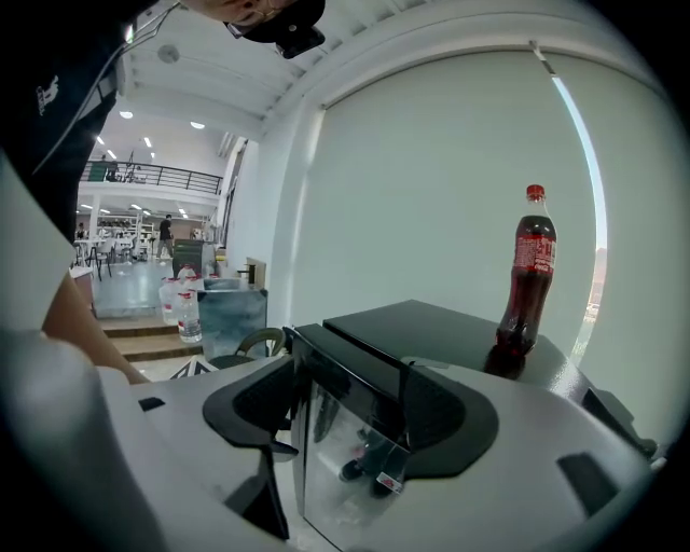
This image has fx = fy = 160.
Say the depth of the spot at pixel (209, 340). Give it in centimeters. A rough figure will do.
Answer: 88
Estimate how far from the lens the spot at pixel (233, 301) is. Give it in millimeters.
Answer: 994
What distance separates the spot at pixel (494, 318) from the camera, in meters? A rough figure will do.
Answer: 0.46
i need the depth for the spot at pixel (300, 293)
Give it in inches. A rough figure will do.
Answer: 49
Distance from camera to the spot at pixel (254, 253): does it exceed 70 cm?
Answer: yes
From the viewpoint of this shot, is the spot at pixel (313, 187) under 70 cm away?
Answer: no
